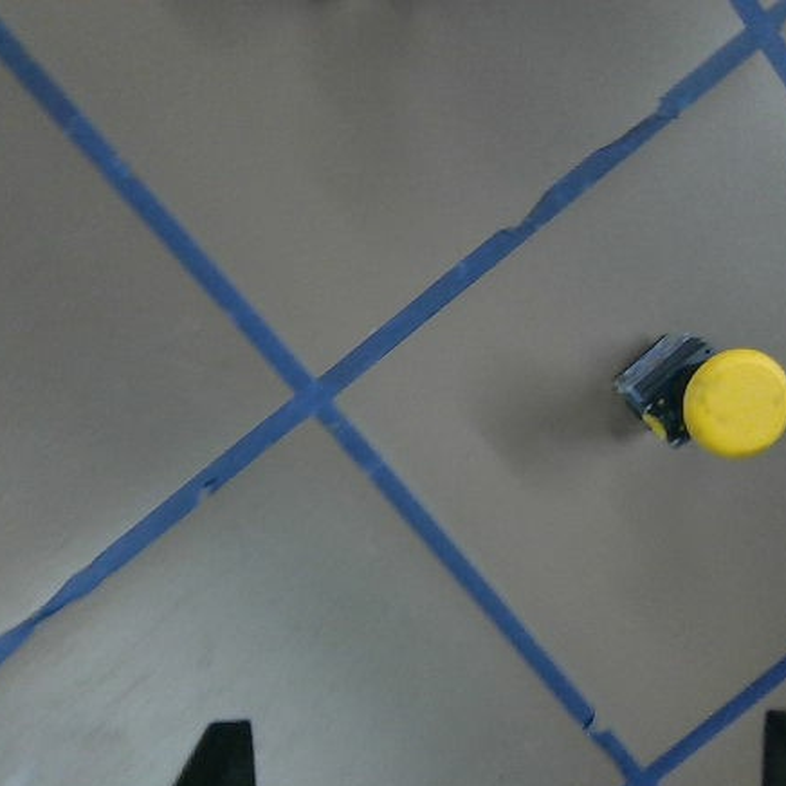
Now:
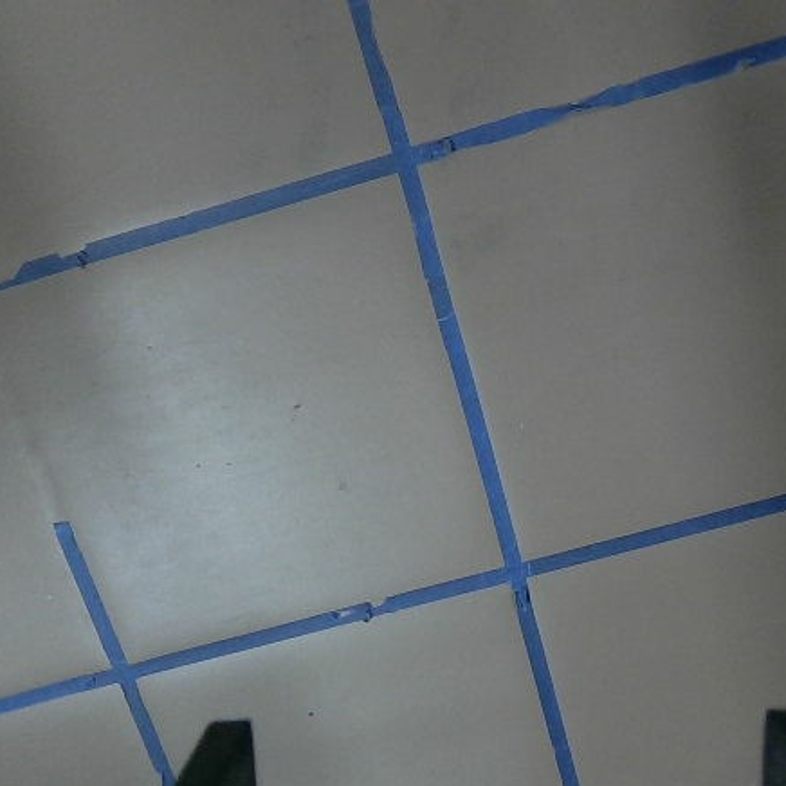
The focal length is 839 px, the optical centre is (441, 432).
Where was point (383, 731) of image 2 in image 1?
out of view
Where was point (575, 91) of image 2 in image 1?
[27, 601]
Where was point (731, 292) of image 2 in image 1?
[326, 718]
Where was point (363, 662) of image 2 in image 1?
out of view
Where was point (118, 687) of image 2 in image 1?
out of view
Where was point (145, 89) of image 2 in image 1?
out of view
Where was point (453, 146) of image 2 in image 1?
out of view
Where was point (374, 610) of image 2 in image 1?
out of view
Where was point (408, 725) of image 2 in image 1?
out of view
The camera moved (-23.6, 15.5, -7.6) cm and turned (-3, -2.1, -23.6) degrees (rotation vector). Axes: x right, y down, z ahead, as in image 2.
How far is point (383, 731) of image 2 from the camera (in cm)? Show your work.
Match in image 1: out of view, so can't triangulate
Depth by eye ~ 52.4 cm
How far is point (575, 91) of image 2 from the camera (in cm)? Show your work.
Match in image 1: (27, 601)
Lens distortion: small
Corrected for the turn = (27, 601) rotated by (3, 2.1, 23.6) degrees = (42, 385)
Shift in x = 42 - 575 = -533 px
Pixels from centre = 42 - 441 = -399 px
Depth = (focal length * move right - pixels from centre * move ahead) / shift = (839 * (-23.6) - (-399) * (-7.6)) / (-533) = (-19800.4 - 3032.4) / (-533) = -22832.8 / (-533) = 42.8 cm
